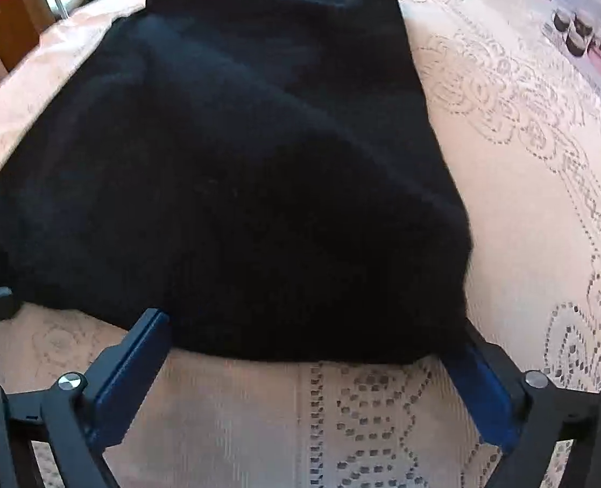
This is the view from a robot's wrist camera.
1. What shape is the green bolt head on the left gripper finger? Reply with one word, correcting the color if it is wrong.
Silver
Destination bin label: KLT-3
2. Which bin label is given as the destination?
The destination bin label is KLT-3.
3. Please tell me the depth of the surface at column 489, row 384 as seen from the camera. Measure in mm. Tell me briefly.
69 mm or so.
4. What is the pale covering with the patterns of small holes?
It is a lace tablecloth.
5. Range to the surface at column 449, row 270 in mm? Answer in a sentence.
The surface at column 449, row 270 sits about 96 mm away.
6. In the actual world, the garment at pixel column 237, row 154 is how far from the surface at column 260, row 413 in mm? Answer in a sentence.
My estimate is 92 mm.
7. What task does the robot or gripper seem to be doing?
It seems to be handling or folding a piece of cloth on a table.
